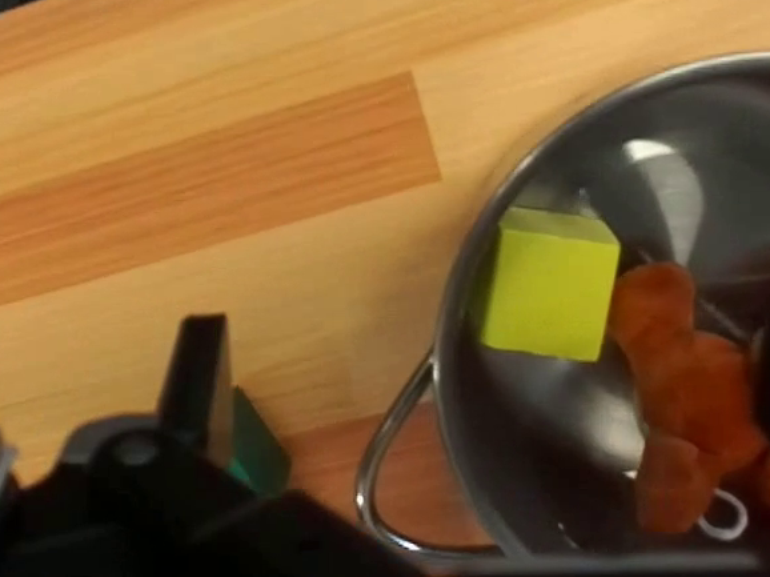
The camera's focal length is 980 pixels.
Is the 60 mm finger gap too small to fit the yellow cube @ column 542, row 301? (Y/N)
N

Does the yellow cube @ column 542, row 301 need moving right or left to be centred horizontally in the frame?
Left

